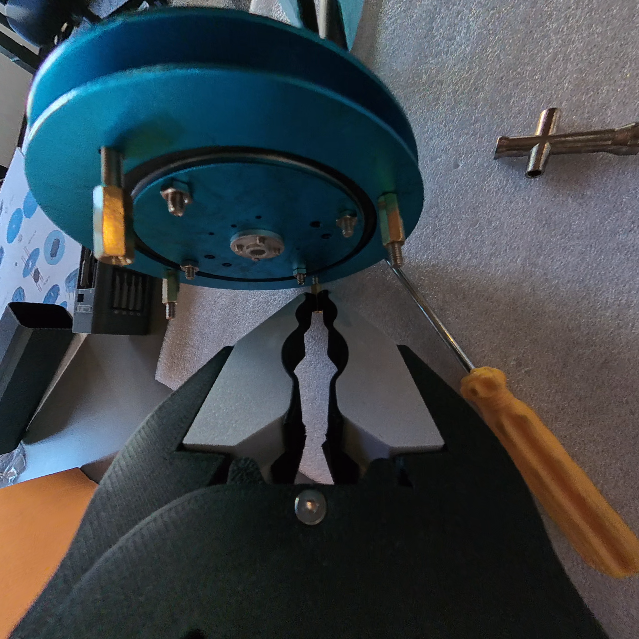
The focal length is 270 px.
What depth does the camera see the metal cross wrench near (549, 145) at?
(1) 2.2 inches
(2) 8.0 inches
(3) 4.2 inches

3

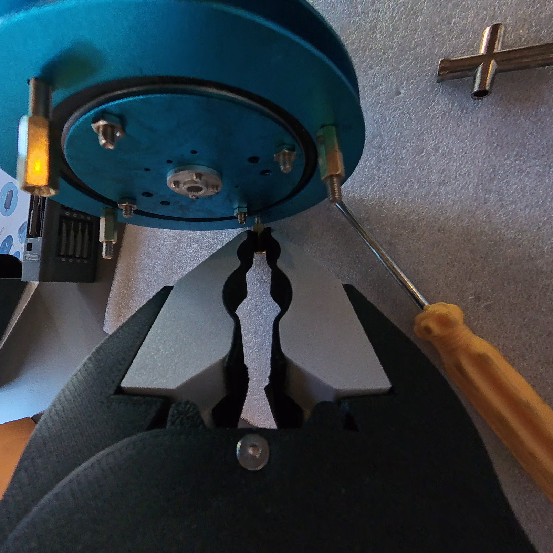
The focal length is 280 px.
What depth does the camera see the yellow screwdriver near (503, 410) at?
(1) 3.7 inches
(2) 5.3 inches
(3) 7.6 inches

1

